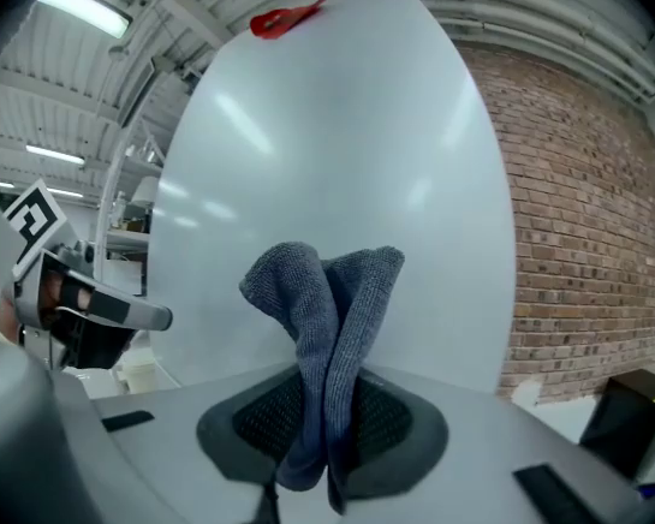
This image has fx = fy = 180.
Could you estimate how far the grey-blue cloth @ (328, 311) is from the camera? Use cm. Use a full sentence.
Measured from the camera, the grey-blue cloth @ (328, 311) is 8.6 cm away.
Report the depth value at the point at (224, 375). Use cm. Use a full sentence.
The camera is separated from the point at (224, 375) by 17.0 cm.
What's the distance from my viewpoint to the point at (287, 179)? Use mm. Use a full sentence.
The point at (287, 179) appears at a camera distance of 160 mm.
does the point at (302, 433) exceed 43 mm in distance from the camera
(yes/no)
yes
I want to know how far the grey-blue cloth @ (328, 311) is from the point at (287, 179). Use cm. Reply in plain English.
Straight-line distance, the grey-blue cloth @ (328, 311) to the point at (287, 179): 13.0 cm.
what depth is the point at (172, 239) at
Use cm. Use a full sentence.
From the lens, the point at (172, 239) is about 23.0 cm away.
